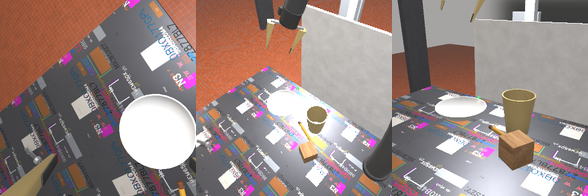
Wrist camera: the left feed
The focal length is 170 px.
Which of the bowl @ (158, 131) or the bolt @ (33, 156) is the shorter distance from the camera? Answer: The bowl.
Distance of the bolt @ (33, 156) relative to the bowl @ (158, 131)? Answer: About 37.6 cm.
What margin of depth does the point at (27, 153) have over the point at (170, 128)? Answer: About 19.2 cm.
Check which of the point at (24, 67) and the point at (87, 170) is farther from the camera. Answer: The point at (24, 67).
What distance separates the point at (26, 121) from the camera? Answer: About 55.4 cm.
